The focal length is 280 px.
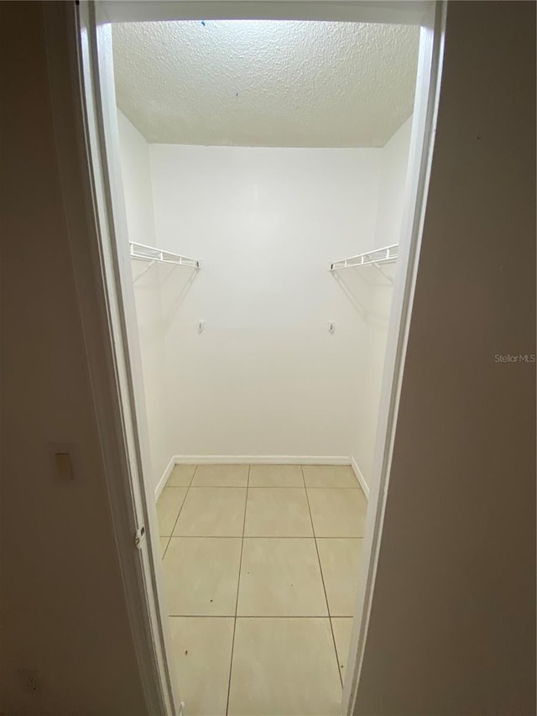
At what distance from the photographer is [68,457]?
66cm

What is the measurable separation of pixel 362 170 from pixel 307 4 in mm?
1685

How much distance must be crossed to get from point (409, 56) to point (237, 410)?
223 cm

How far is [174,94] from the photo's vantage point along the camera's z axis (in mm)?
1349

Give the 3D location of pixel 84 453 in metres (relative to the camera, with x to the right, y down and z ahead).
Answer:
(-0.44, 0.23, 0.66)

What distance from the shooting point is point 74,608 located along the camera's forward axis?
2.55 ft

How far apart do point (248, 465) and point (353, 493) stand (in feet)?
2.94

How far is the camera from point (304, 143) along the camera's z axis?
1.86 metres

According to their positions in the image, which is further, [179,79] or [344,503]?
[344,503]

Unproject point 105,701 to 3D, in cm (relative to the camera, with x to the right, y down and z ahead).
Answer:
(-52, 109, 88)

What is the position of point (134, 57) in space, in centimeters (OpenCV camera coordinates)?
(-54, -121, 112)

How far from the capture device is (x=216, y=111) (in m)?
1.50

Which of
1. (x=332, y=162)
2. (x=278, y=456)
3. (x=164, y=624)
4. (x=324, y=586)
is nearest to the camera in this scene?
(x=164, y=624)

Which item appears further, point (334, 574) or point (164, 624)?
point (334, 574)

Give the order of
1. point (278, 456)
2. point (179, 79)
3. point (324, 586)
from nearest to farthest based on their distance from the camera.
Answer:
point (179, 79) → point (324, 586) → point (278, 456)

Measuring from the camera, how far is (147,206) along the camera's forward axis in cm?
190

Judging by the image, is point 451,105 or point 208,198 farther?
point 208,198

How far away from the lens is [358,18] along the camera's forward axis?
1.81ft

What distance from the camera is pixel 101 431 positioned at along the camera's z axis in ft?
2.11

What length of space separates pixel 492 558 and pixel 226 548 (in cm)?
144

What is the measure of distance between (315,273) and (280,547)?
1.89m

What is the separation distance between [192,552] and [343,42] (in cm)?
254

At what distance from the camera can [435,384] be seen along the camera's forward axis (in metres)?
0.63
